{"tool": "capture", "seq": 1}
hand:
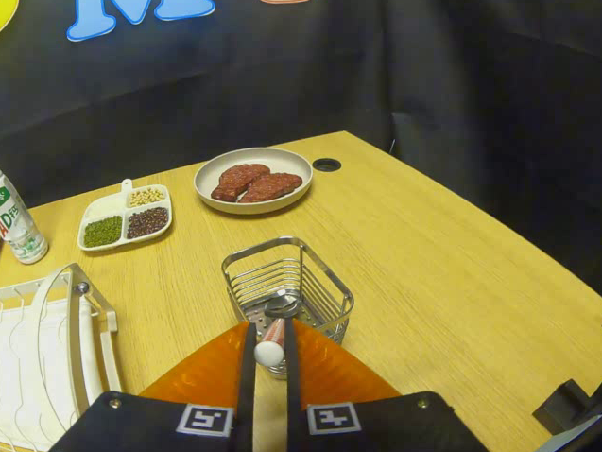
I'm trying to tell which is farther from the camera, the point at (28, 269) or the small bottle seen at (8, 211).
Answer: The point at (28, 269).
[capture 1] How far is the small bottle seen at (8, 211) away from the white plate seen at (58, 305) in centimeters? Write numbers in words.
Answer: Seventeen centimetres.
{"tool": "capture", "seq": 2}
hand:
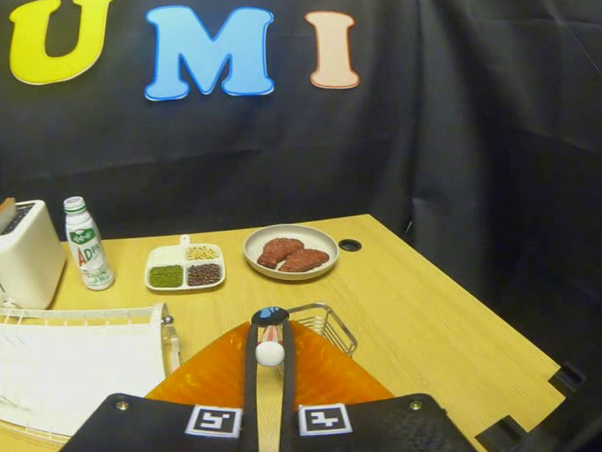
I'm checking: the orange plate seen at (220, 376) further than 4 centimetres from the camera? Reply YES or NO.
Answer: YES.
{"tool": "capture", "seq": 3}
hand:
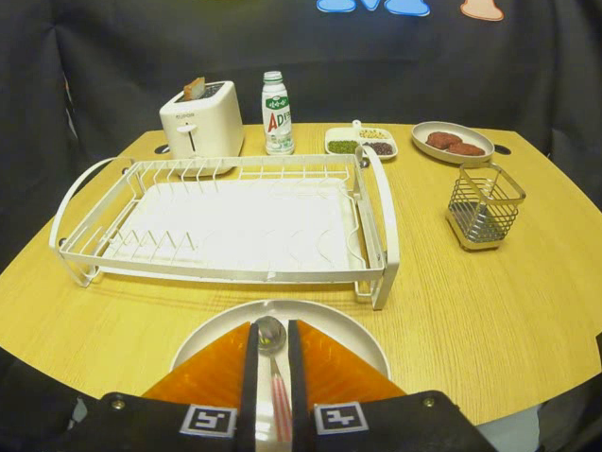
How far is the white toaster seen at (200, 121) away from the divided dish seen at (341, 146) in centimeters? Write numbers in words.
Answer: Thirty centimetres.
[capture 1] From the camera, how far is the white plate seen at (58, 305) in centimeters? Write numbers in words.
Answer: Twenty-seven centimetres.
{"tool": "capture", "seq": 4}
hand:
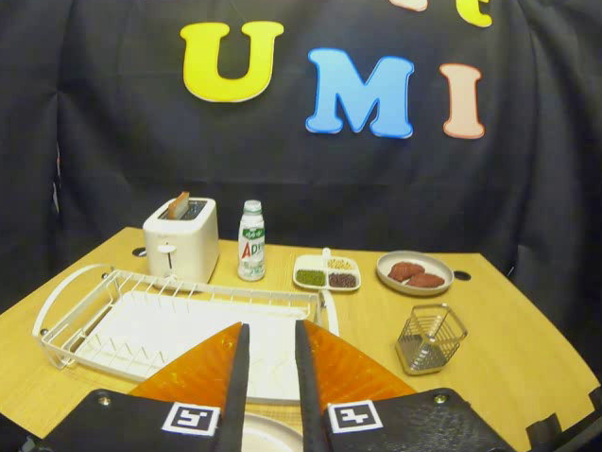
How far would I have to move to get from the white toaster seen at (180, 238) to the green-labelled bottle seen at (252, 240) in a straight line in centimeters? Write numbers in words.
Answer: Fifteen centimetres.
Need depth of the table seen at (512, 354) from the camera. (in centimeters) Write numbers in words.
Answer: Forty-one centimetres.
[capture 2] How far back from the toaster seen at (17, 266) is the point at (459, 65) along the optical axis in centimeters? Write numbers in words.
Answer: Forty-eight centimetres.
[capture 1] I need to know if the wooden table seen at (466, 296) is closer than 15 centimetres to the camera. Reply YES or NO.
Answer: NO.
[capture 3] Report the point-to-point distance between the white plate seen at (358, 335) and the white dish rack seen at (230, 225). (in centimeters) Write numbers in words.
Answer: Twenty-six centimetres.
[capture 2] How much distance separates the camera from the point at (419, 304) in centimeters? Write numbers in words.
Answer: Forty-nine centimetres.
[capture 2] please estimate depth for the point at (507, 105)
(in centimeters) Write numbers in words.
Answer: Seventy-one centimetres.
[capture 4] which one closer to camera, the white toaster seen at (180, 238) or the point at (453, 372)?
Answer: The point at (453, 372).
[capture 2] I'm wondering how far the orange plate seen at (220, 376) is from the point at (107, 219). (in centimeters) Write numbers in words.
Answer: Eighty centimetres.
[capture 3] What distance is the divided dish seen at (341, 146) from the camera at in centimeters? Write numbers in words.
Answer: Sixty-four centimetres.
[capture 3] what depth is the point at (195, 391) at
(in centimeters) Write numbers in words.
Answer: Eight centimetres.
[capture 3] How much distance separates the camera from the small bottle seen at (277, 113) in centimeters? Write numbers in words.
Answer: Fifty-six centimetres.
